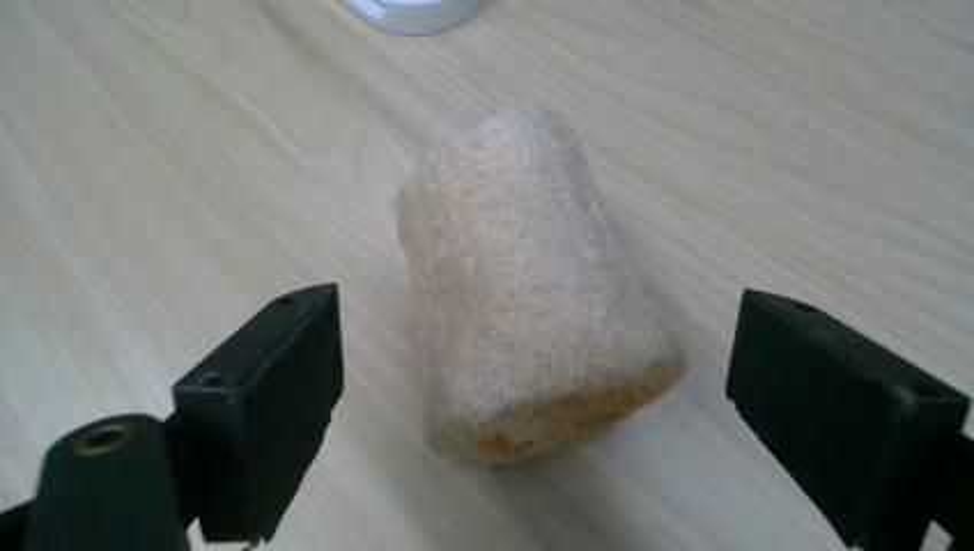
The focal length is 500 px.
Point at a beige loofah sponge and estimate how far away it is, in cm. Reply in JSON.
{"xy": [557, 354], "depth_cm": 10.0}
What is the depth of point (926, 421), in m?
0.06
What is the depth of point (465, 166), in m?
0.12
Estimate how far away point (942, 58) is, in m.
0.23
